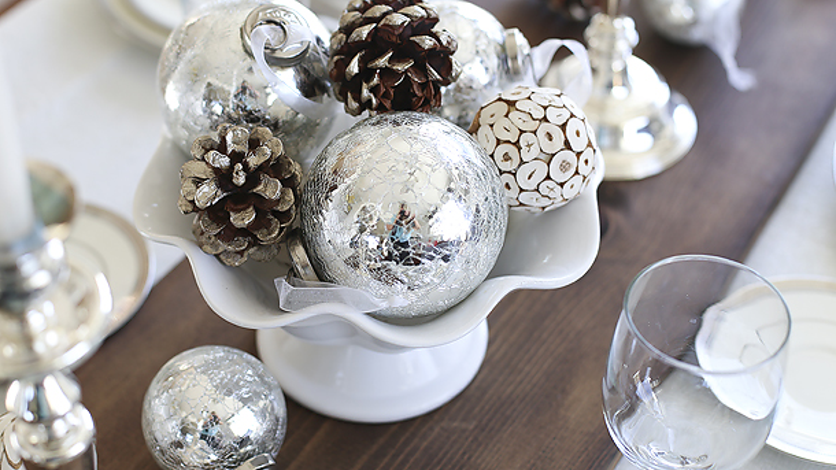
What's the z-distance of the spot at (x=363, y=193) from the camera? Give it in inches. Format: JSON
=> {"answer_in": 25.1}
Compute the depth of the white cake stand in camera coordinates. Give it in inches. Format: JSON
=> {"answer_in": 26.8}
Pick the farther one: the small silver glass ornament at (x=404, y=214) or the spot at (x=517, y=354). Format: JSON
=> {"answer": "spot at (x=517, y=354)"}
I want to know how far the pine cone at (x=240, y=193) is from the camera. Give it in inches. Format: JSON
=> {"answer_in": 26.1}
